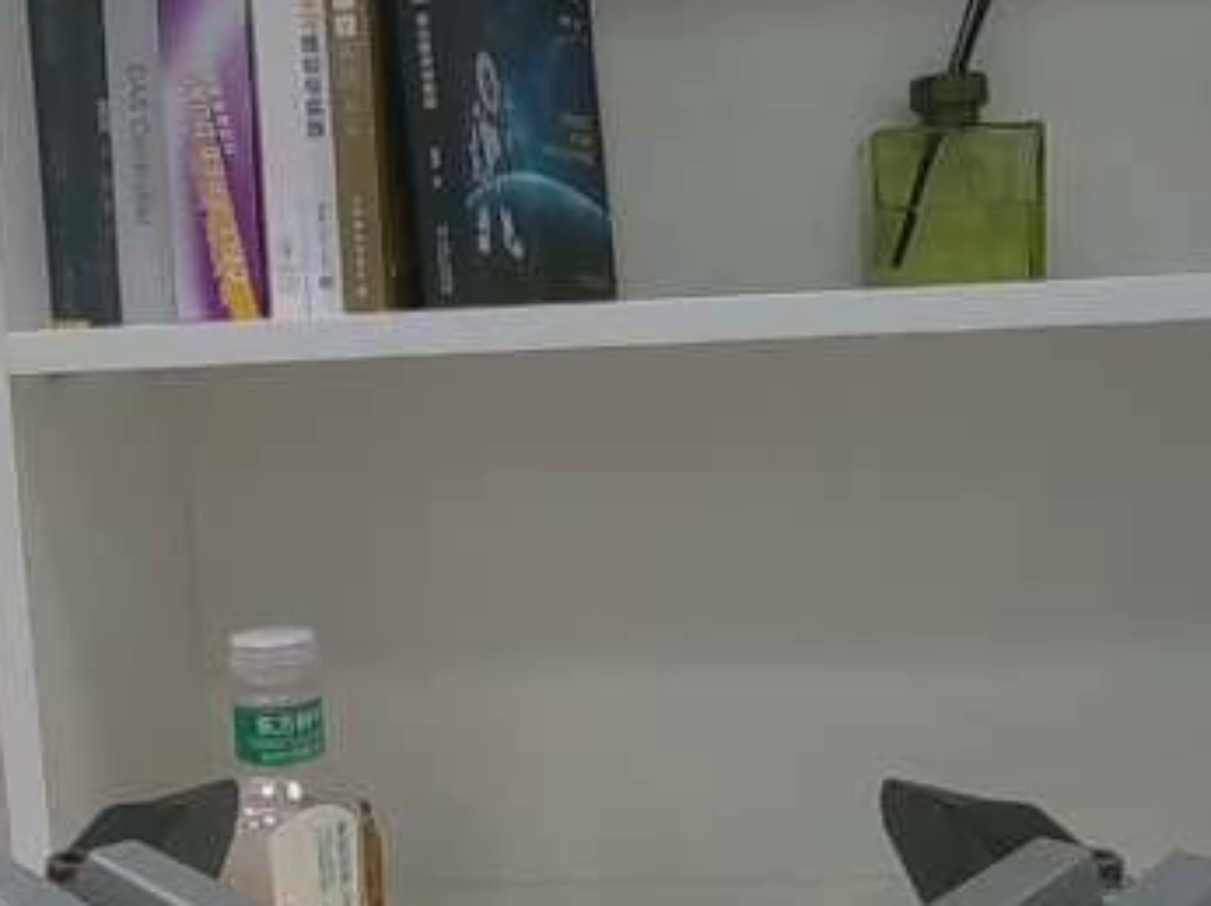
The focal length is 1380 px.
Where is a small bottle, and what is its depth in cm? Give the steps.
Pixel: (957, 183)
Opposite edges: (869, 176), (1041, 176)
Span in the image = 1041 - 869 = 172 px
Real span: about 9.1 cm
Distance from the camera = focal length * real span / span in the image = 1380 * 9.1 / 172 = 73.0 cm
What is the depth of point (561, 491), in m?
0.818
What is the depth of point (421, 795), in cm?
84.6
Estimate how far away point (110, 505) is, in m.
0.701
